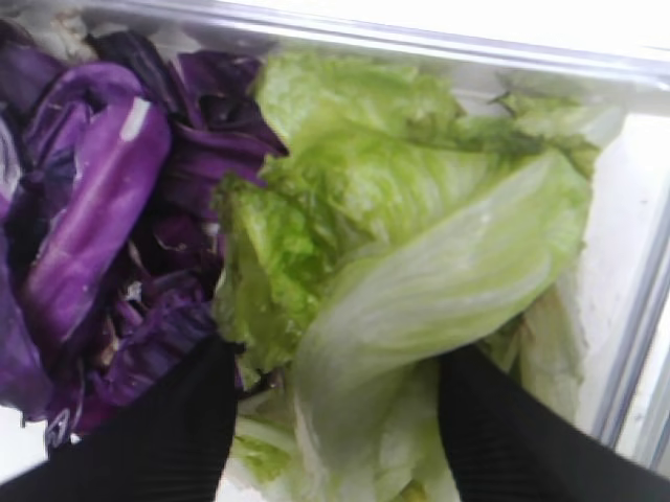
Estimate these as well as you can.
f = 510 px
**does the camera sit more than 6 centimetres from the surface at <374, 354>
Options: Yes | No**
Yes

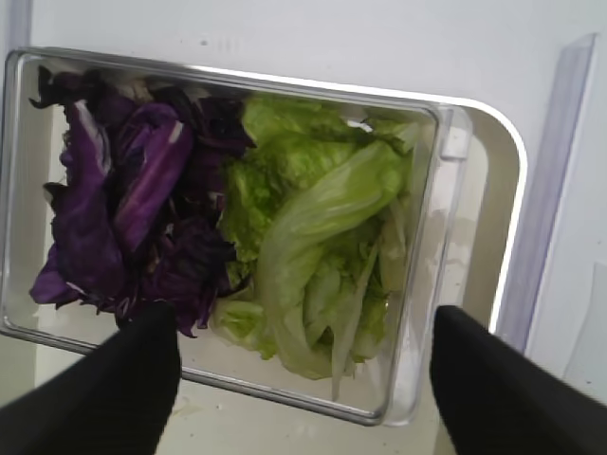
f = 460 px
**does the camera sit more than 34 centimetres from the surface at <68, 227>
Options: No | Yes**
No

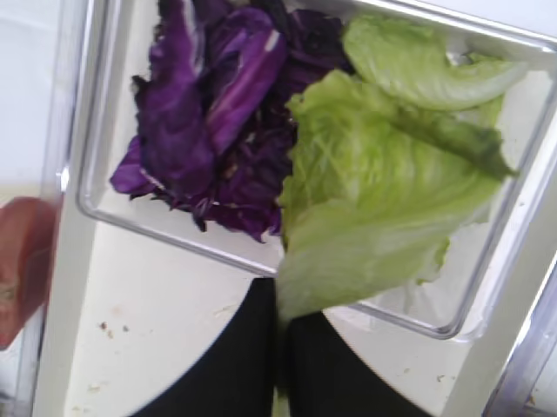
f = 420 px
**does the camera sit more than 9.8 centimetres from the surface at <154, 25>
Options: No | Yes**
Yes

